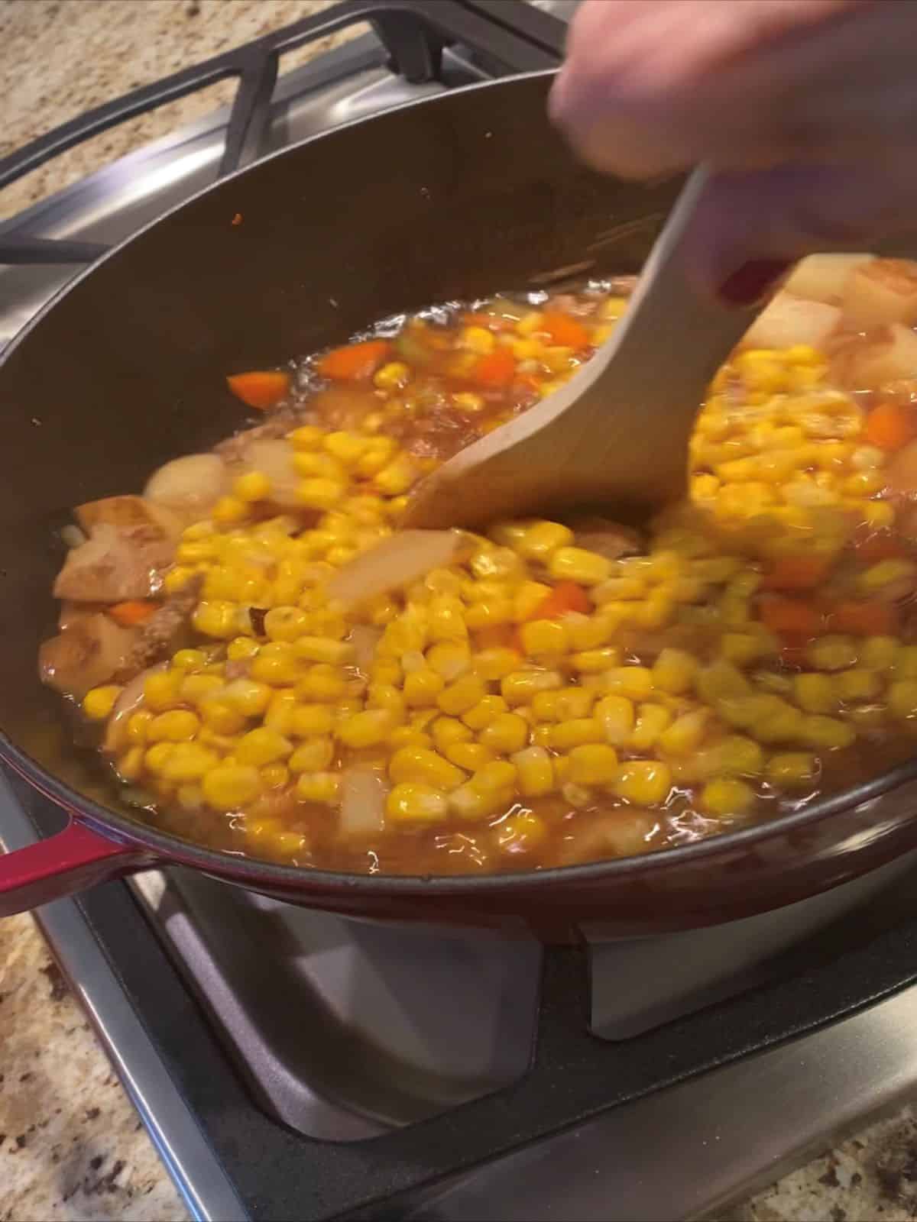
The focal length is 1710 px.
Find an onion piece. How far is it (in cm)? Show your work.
Pixel: (395, 564)
Endpoints: (328, 593), (464, 535)
Apparent size = sqrt((464 - 328)**2 + (593 - 535)**2) = 148 px
Real size ~ 3.6 cm
Distance = focal length * real size / apparent size = 1710 * 3.6 / 148 = 41.6 cm
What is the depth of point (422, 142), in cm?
46.1
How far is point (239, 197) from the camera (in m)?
0.445
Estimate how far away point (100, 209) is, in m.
0.502
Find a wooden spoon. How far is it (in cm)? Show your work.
Pixel: (603, 411)
Endpoints: (409, 525), (713, 301)
Apparent size = sqrt((713 - 409)**2 + (525 - 301)**2) = 378 px
Real size ~ 8.6 cm
Distance = focal length * real size / apparent size = 1710 * 8.6 / 378 = 38.9 cm
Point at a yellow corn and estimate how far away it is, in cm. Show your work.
Pixel: (425, 767)
Endpoints: (389, 761), (464, 777)
Apparent size = sqrt((464 - 389)**2 + (777 - 761)**2) = 77 px
Real size ~ 1.7 cm
Distance = focal length * real size / apparent size = 1710 * 1.7 / 77 = 37.8 cm
